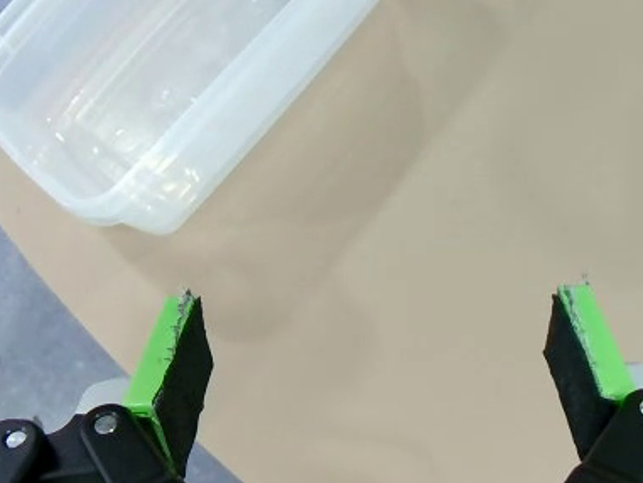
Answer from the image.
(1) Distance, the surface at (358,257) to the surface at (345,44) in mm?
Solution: 178
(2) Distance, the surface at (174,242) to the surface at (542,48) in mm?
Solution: 327
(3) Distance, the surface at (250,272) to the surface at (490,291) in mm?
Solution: 170
